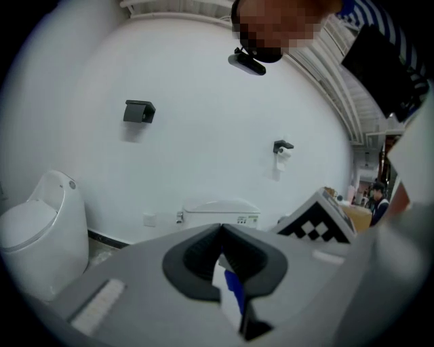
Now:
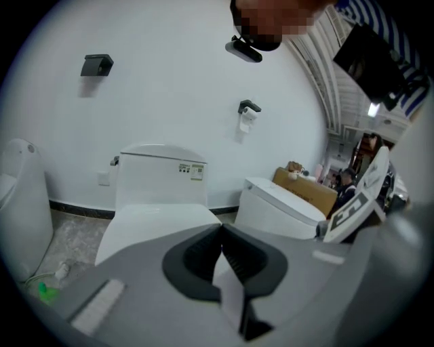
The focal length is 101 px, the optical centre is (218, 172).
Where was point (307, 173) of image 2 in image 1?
[341, 198]
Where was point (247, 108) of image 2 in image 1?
[282, 148]
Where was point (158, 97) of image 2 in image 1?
[204, 146]
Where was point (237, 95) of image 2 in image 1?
[271, 136]
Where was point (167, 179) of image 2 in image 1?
hidden
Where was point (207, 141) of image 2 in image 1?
[249, 184]
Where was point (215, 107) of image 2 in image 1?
[254, 151]
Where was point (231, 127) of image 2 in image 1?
[269, 167]
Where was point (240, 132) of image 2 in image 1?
[276, 171]
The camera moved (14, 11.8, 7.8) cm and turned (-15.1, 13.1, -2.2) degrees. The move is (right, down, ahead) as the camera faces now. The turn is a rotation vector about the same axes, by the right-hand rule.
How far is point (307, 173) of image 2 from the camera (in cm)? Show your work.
Same point in image 1: (341, 198)
Lens distortion: too large to triangulate
Depth ≈ 115.4 cm
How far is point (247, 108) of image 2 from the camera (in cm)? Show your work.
Same point in image 1: (282, 148)
Lens distortion: too large to triangulate
Depth ≈ 70.2 cm
